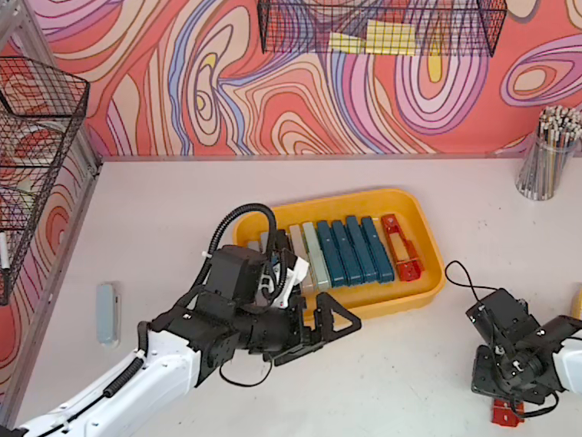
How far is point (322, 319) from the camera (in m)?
0.713
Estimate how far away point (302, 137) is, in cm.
123.6
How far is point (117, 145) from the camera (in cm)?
123.9
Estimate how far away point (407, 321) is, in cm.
97.1
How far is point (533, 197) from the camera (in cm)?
115.4
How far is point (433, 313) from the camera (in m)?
0.986
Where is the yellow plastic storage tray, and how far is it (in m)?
(418, 212), 1.057 m
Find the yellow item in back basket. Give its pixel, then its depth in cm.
(378, 32), 92.5 cm
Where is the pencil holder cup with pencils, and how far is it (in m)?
(560, 128), 1.026 m
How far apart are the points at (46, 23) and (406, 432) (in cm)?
93.7
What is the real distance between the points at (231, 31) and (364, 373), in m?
0.656
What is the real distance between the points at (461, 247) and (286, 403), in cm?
45.0
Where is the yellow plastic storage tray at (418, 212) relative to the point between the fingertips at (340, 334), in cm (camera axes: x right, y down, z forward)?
14.9, -17.5, 25.2
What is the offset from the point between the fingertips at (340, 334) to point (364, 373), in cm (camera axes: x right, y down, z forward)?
4.0, 9.0, 11.7
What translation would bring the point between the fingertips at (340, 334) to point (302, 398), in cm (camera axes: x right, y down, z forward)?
-6.0, 12.3, 9.3
